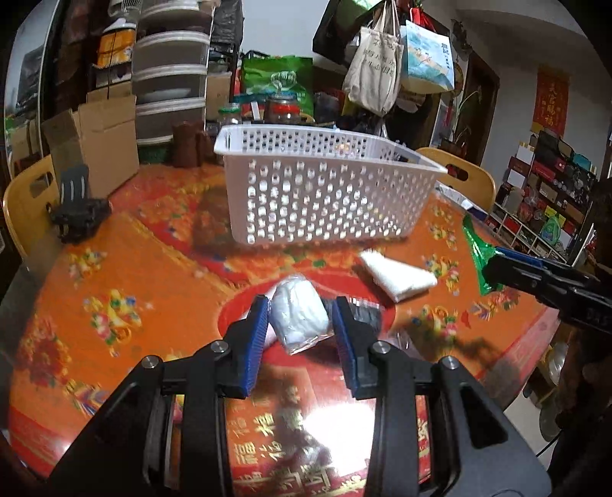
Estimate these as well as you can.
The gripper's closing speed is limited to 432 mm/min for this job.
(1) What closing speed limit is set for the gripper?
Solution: 432 mm/min
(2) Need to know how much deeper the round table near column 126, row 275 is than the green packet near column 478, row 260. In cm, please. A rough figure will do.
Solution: 9
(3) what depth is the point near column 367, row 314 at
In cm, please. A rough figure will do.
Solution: 18
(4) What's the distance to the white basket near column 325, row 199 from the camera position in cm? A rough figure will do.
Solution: 26
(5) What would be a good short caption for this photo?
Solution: Robot grippers at a cluttered floral table
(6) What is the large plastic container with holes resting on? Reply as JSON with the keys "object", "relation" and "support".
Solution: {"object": "white basket", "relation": "on", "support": "table"}
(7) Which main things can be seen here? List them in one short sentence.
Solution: There is a white basket, a few small packets, a patterned orange table, a cardboard box, stacked grey drawers, chairs, hanging bags and black and blue grippers.
